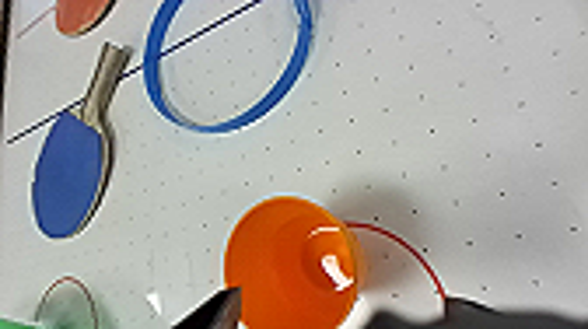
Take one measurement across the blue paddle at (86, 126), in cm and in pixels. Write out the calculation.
Real size: about 25.0 cm
Opposite edges: (50, 236), (113, 46)
Size in pixels = sqrt((113 - 50)^2 + (236 - 46)^2) = 200 px
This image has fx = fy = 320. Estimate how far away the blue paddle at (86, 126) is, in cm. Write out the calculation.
Depth = focal length * real size / size in pixels = 320 * 25.0 / 200 = 40.0 cm
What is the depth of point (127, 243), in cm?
34.1
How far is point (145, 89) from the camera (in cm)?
34.6
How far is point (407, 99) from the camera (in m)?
0.227
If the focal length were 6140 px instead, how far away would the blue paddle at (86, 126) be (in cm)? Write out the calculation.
Depth = focal length * real size / size in pixels = 6140 * 25.0 / 200 = 767.5 cm
